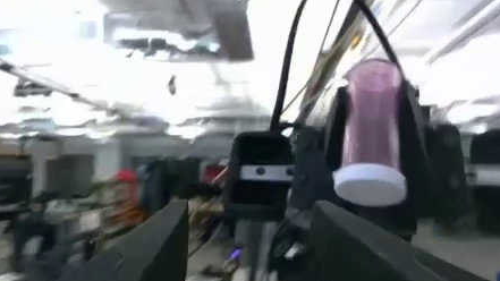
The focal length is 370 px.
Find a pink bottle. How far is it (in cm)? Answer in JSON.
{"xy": [370, 181], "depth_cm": 13.5}
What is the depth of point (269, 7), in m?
3.158
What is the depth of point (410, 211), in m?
0.188
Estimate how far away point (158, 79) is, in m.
4.433
